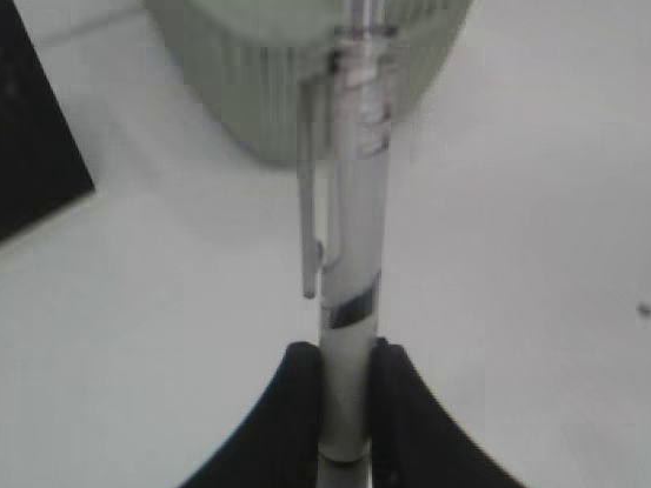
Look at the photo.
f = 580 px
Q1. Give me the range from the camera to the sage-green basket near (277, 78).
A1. 0.265m.

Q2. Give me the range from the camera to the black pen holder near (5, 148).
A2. 0.267m.

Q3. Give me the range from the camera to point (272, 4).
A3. 0.367m.

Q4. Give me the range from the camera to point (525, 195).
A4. 0.308m.

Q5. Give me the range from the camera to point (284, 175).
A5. 0.304m.

